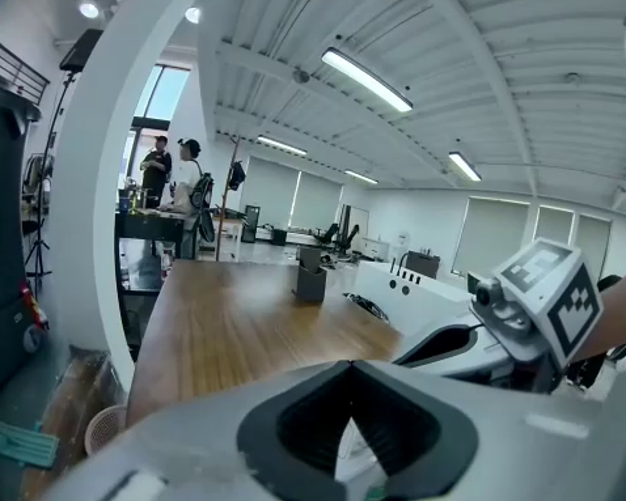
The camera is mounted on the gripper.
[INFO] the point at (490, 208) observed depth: 330.2 cm
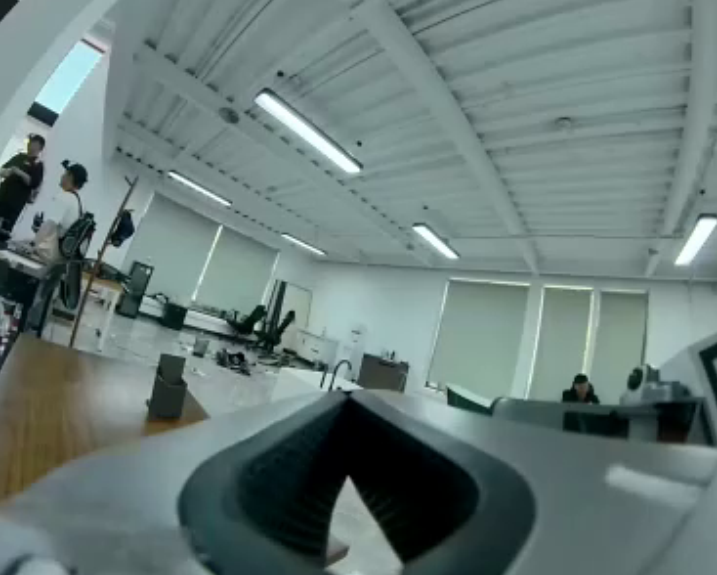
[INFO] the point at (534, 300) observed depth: 429.5 cm
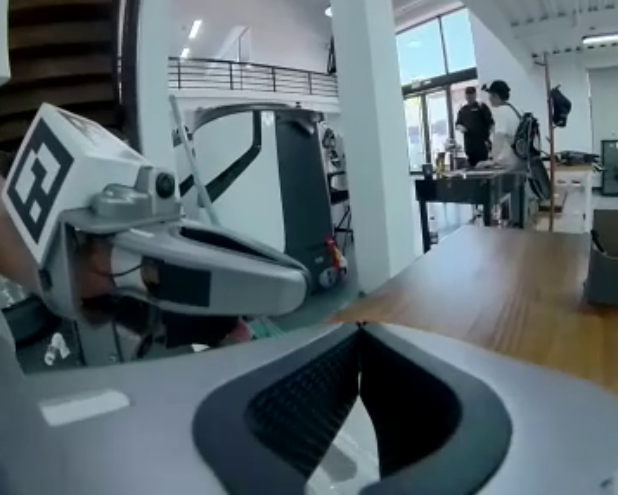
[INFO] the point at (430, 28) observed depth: 454.7 cm
